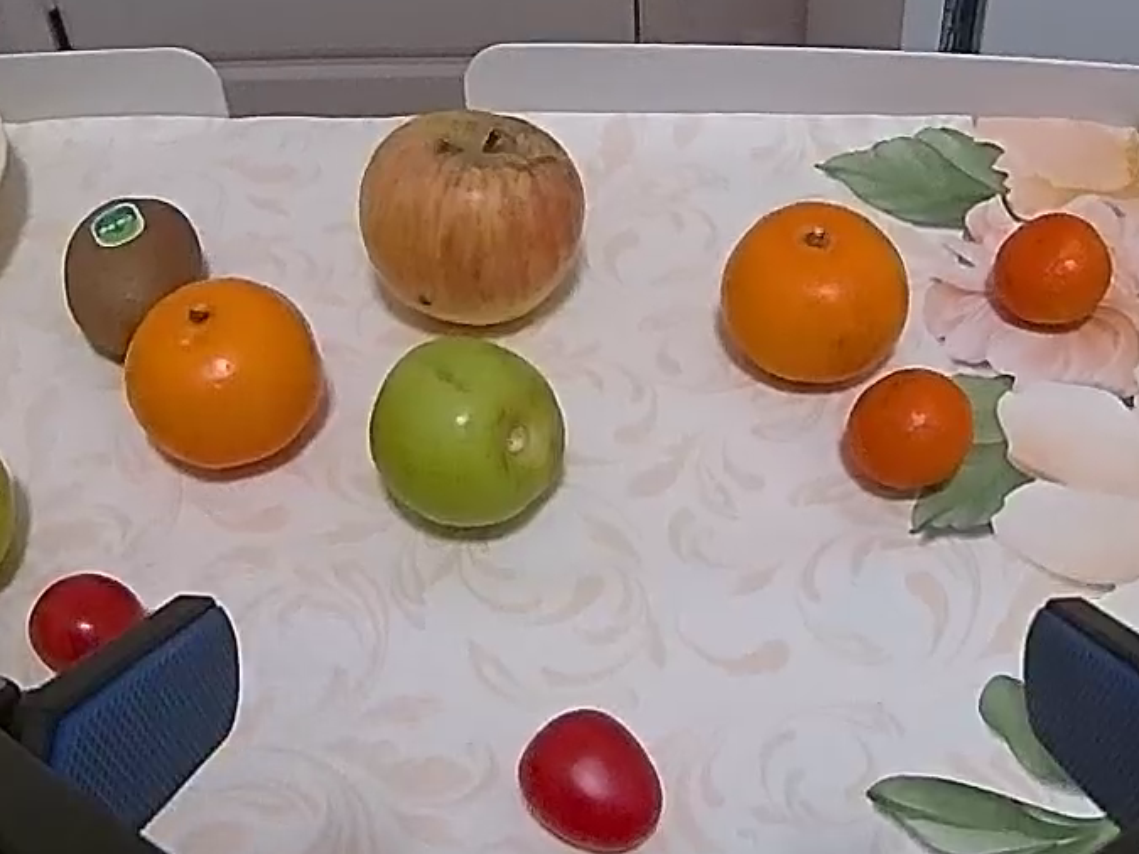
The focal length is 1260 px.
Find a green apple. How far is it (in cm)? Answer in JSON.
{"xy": [461, 436], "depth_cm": 33.4}
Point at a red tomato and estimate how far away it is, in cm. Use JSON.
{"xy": [593, 787], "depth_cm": 28.0}
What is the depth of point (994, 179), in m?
0.462
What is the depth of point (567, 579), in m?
0.346
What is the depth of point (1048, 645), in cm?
12.6
